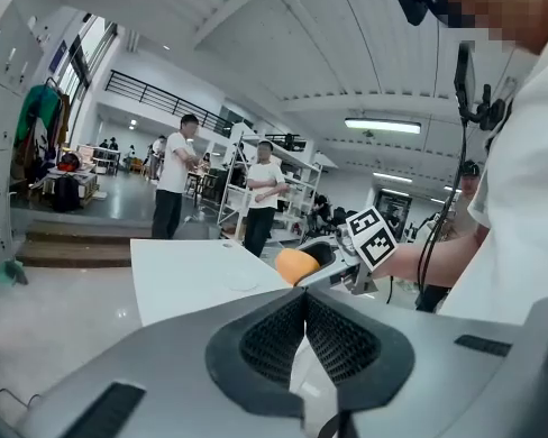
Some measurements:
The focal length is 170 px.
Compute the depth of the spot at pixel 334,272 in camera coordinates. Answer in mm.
265 millimetres
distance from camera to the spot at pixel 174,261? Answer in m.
0.723 metres
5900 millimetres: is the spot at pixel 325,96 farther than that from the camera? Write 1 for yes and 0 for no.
0
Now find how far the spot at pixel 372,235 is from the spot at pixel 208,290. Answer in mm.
596 millimetres
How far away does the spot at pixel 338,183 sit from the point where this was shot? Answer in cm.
531.6 centimetres
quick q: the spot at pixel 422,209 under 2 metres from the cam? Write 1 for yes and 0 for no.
0
